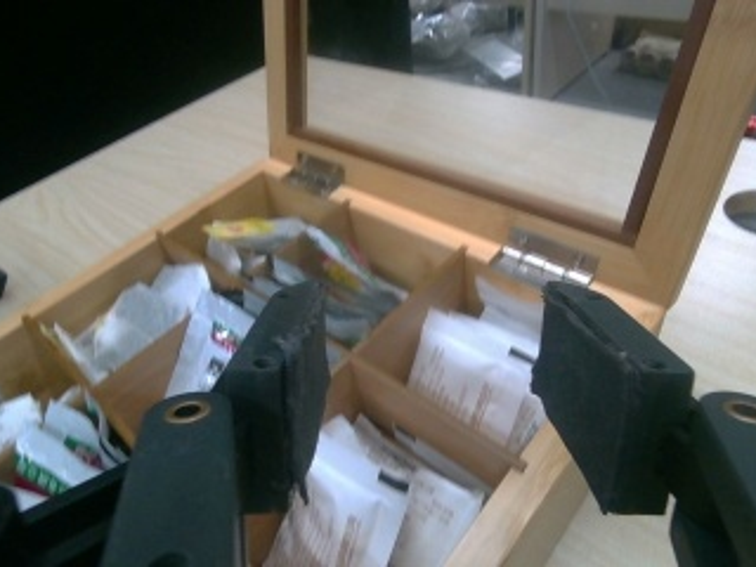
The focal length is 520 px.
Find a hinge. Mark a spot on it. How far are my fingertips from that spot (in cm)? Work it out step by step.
Where the fingertips would meet: at (427, 313), depth: about 11.2 cm
Hinge: at (535, 258), depth: about 20.6 cm
Ahead = object depth - fingertip depth = 20.6 - 11.2 = 9.4 cm
Right of the fingertips: about 5.1 cm
Down from the fingertips: about -1.6 cm
Distance = sqrt(ahead^2 + right^2 + down^2) = sqrt(9.4^2 + 5.1^2 + (-1.6)^2) = 10.8 cm
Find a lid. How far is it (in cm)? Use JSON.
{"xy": [490, 159], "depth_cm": 22.1}
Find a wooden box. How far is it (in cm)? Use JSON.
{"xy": [518, 206], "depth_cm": 20.7}
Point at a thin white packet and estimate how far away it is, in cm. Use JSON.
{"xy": [218, 327], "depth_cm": 20.6}
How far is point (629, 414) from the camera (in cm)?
7.0
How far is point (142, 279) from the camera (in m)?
0.258
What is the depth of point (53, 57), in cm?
74.5
